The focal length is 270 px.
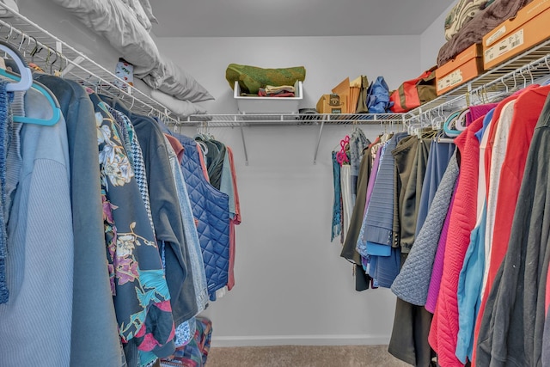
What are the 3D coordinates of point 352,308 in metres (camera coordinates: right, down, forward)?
(0.63, 1.01, 2.23)

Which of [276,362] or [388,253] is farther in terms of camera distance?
[276,362]

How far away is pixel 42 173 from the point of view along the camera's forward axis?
495mm

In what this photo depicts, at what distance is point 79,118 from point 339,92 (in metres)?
1.69

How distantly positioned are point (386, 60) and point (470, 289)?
6.52 feet

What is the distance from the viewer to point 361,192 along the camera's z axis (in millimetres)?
1467

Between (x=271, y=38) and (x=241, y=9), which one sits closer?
(x=241, y=9)

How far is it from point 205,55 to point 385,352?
2734 millimetres

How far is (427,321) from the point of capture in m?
0.97

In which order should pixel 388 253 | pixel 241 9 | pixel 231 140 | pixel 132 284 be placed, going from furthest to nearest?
pixel 231 140 → pixel 241 9 → pixel 388 253 → pixel 132 284

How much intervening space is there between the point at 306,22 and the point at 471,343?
2101 millimetres

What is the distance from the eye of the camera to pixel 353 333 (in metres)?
2.23

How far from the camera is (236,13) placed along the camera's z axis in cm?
193

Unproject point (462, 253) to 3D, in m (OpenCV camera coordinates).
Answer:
(0.52, 0.20, 0.77)

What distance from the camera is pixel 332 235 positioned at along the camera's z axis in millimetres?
1977

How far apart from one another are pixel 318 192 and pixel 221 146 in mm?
946

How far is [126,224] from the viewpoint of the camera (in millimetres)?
626

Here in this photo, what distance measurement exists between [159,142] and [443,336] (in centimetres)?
99

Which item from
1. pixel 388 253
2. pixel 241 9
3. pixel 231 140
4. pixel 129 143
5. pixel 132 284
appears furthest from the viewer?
pixel 231 140

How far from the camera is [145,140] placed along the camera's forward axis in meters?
0.85

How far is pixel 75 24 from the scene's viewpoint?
0.98 metres

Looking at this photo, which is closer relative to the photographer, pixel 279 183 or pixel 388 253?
pixel 388 253

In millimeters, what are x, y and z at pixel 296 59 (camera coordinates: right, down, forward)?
(171, -1005, 2232)
